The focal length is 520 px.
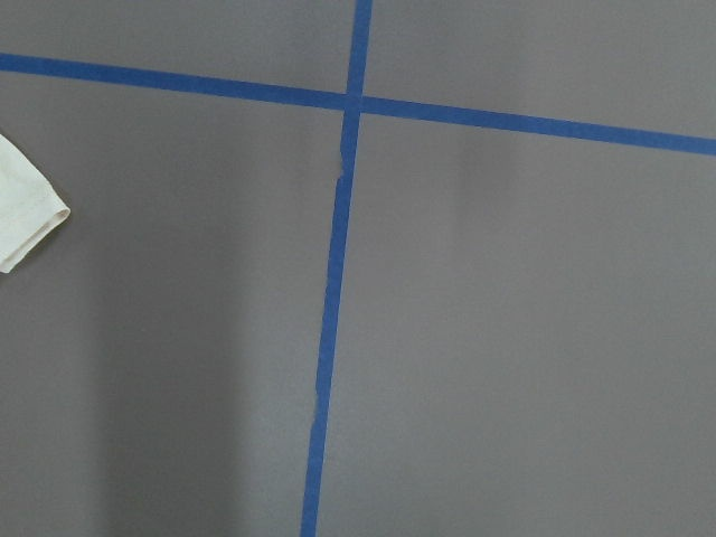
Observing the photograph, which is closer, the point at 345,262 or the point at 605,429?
the point at 345,262

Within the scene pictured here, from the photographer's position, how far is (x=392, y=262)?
0.33 m

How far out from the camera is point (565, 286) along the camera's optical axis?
33.5 cm

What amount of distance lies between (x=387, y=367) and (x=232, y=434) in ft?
0.35

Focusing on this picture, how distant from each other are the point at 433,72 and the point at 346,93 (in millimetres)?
55

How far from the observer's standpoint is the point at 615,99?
324mm

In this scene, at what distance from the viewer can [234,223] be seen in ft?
1.04

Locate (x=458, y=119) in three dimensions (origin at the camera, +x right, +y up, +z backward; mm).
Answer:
(61, 91, -319)

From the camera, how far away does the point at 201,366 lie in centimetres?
32.5

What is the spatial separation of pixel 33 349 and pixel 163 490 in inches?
4.74

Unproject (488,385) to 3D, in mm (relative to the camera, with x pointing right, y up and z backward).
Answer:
(84, -78, -339)

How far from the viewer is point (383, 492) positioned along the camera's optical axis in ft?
1.12

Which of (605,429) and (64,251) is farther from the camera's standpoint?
(605,429)

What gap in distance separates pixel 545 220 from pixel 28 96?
0.32 m

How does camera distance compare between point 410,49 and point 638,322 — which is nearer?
point 410,49

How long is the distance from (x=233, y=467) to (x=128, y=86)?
244mm

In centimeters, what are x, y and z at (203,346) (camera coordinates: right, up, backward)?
(-9.8, -5.0, -32.4)

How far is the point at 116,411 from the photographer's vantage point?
32.5 cm

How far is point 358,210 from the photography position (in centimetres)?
32.1

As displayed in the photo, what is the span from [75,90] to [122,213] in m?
0.08

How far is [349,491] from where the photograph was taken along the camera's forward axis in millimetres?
340
